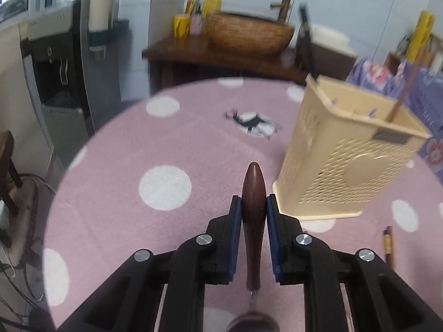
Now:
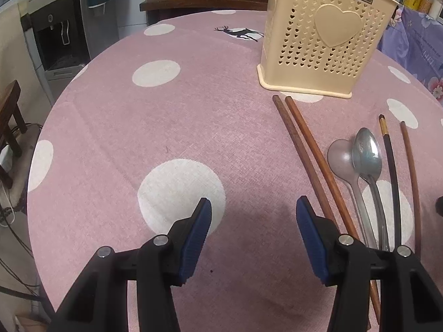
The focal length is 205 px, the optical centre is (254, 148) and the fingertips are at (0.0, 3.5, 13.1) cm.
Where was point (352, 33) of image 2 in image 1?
[377, 173]
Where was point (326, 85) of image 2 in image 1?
[340, 210]
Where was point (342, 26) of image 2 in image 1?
[370, 170]
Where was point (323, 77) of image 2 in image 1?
[339, 206]
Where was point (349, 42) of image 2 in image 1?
[372, 179]
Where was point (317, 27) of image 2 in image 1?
[346, 174]
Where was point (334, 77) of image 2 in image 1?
[349, 205]
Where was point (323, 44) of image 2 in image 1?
[346, 185]
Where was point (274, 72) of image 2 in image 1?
[293, 207]
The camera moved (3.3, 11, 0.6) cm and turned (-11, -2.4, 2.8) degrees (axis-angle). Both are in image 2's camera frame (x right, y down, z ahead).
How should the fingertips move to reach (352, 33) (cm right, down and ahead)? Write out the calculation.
Same point in image 1: (377, 173)
Lens distortion: too large to triangulate
Depth by eye ≈ 17.9 cm
Right of the camera ≈ 10.7 cm
Down from the camera ≈ -12.7 cm
Offset = (right, down, depth) - fingertips = (10.7, -12.7, 17.9) - (0.0, 3.5, 13.1) = (10.7, -16.2, 4.8) cm
Between the fingers? no
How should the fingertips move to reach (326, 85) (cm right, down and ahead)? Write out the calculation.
Same point in image 1: (340, 210)
Lens distortion: too large to triangulate
Depth by eye ≈ 24.2 cm
Right of the camera ≈ 9.3 cm
Down from the camera ≈ -8.2 cm
Offset = (right, down, depth) - fingertips = (9.3, -8.2, 24.2) - (0.0, 3.5, 13.1) = (9.3, -11.7, 11.1) cm
Between the fingers? no
